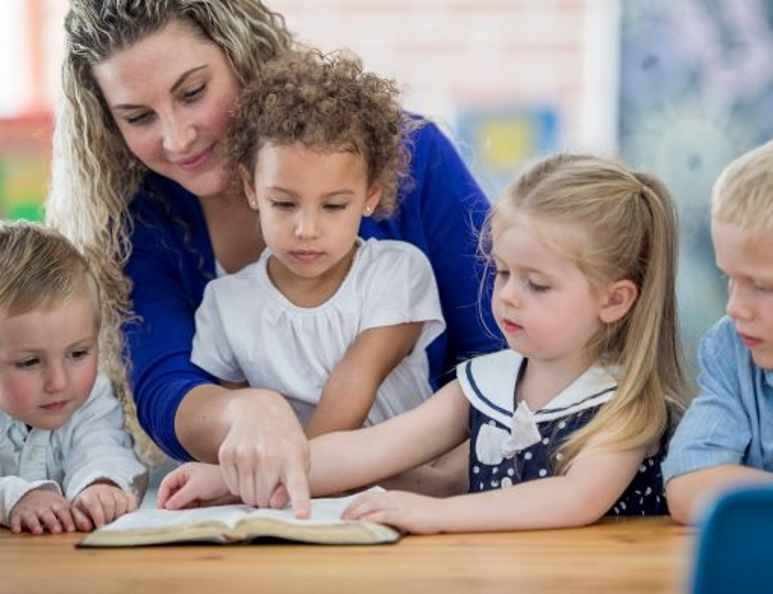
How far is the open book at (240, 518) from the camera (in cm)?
209.3
